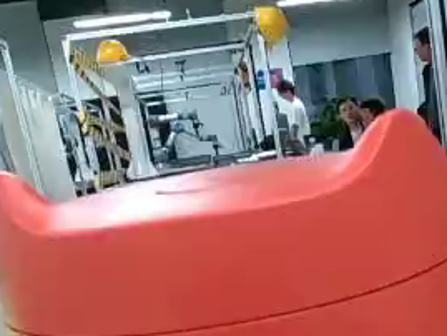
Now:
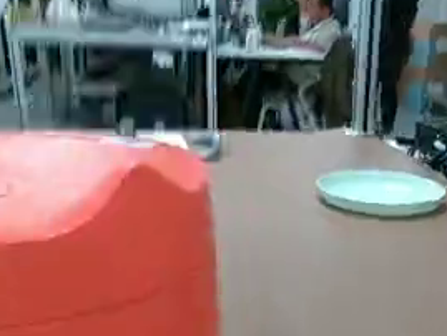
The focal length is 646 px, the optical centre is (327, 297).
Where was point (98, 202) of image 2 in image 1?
[365, 154]
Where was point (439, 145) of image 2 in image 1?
out of view
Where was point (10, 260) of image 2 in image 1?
[286, 226]
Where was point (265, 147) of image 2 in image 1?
hidden
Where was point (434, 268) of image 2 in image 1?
out of view
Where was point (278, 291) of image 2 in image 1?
out of view
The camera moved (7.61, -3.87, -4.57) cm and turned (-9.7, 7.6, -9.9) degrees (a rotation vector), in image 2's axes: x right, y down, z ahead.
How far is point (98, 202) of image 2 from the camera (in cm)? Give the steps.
Same point in image 1: (365, 154)
Lens distortion: small
With the camera's turn undone = (365, 154) rotated by (9.7, -7.6, 9.9) degrees = (314, 36)
Shift in x = 314 - 98 = 216 px
Pixels from centre = 314 - 327 = -13 px
Depth = (focal length · move right - pixels from centre · move ahead) / shift = (646 · 7.61 - (-13) · (-4.57)) / 216 = (4916.06 - 59.41) / 216 = 4856.65 / 216 = 22.5 cm
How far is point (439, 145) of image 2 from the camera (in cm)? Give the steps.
Same point in image 1: out of view, so can't triangulate
Depth ≈ 113.0 cm
